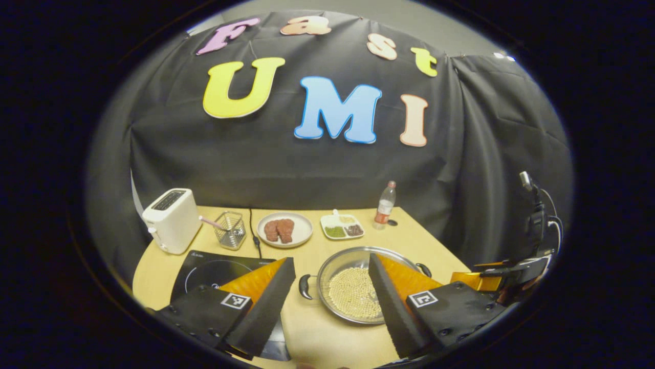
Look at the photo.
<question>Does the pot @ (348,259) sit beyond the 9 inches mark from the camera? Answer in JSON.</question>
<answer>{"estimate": true}</answer>
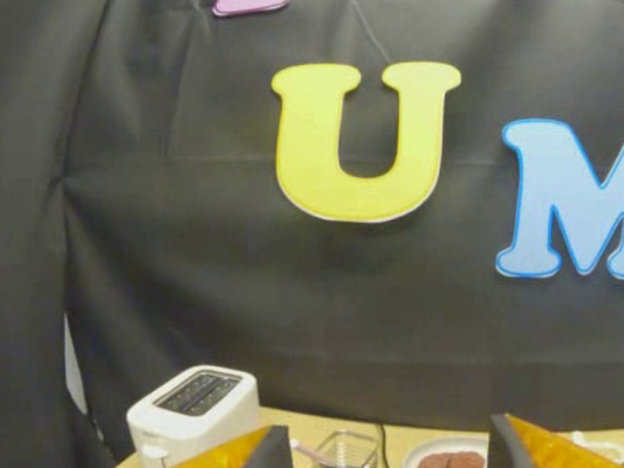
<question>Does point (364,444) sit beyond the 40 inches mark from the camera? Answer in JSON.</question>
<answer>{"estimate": false}</answer>
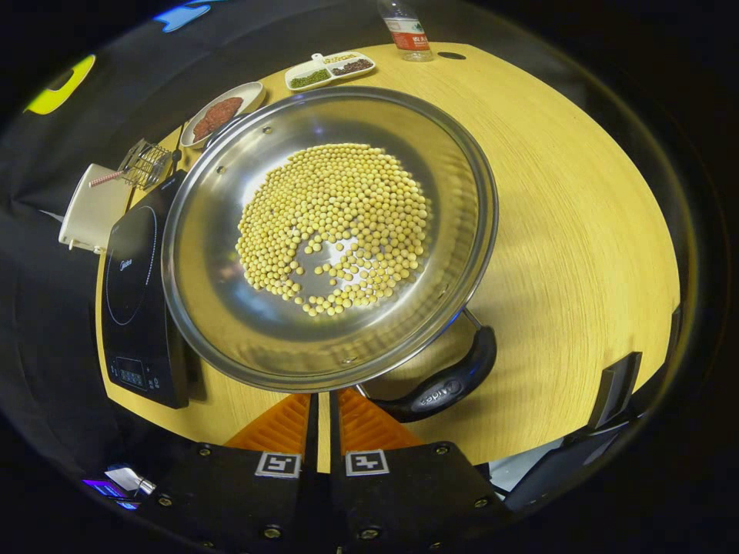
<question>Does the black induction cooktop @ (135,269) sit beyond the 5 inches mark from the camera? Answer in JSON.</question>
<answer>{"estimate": true}</answer>
